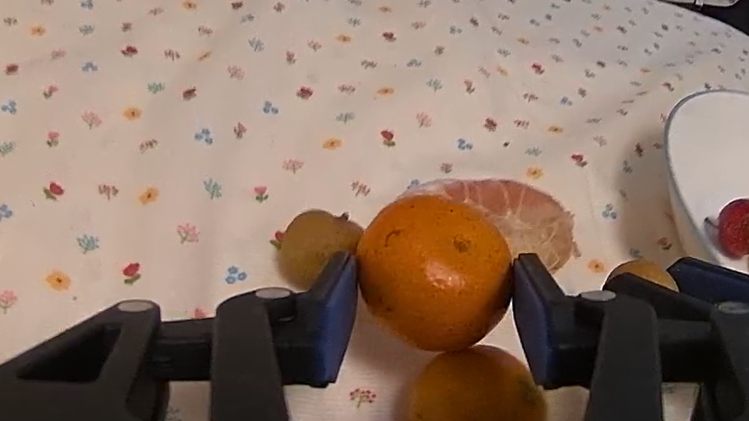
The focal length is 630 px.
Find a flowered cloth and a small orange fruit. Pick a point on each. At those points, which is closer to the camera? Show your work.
Flowered cloth: at (70, 101), depth ≈ 22.3 cm
Small orange fruit: at (432, 261), depth ≈ 14.3 cm
Depths: 14.3 < 22.3
Answer: small orange fruit
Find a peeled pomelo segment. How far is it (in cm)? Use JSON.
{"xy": [531, 219], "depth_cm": 23.2}
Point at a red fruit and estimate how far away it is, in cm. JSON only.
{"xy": [738, 219], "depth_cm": 25.8}
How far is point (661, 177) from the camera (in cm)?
30.3
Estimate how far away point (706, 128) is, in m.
0.301
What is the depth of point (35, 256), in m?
0.168
